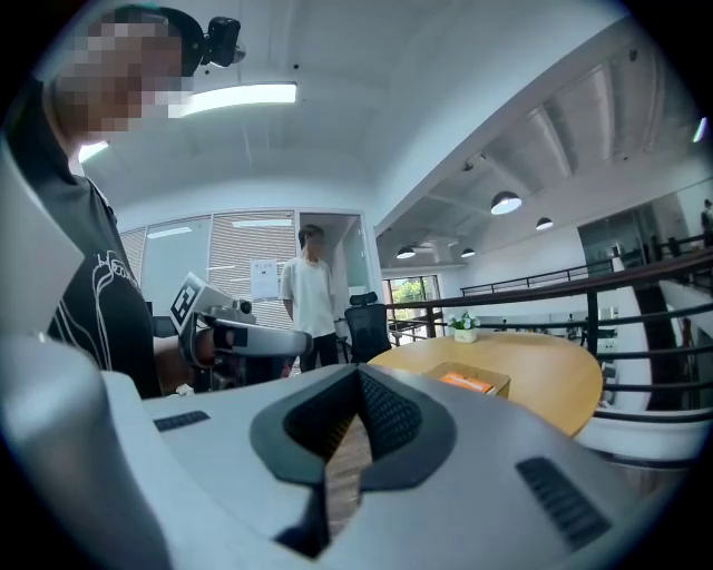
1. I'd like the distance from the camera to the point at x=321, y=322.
133.2 centimetres or so.
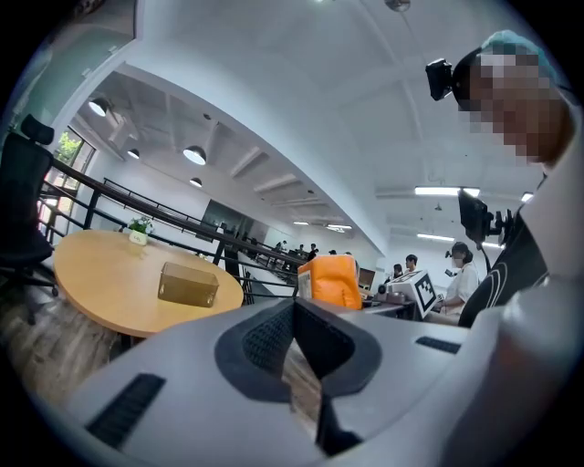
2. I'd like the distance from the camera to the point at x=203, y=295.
40.5 centimetres or so.
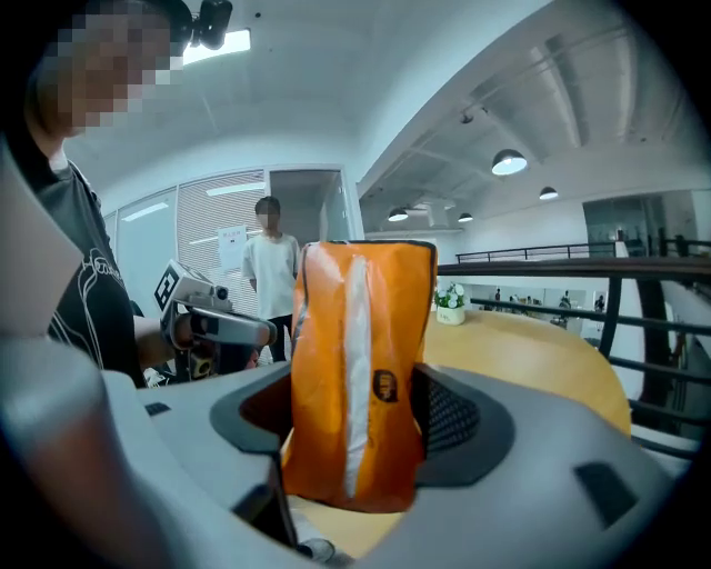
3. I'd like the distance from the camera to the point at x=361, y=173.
171.3 centimetres or so.
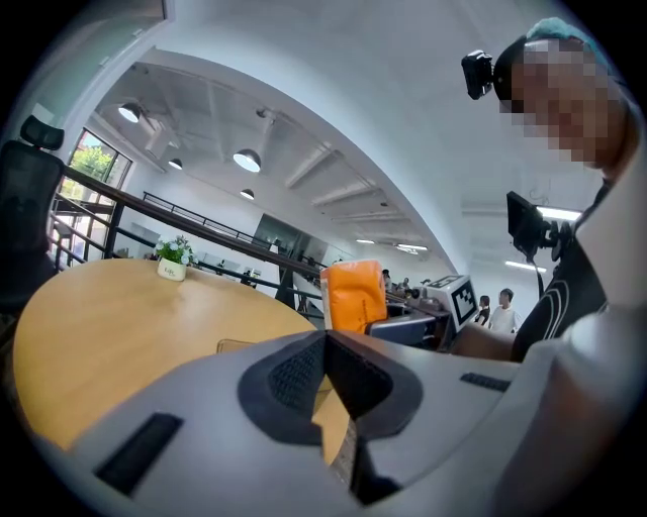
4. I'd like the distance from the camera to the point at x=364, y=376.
6.1 centimetres or so.
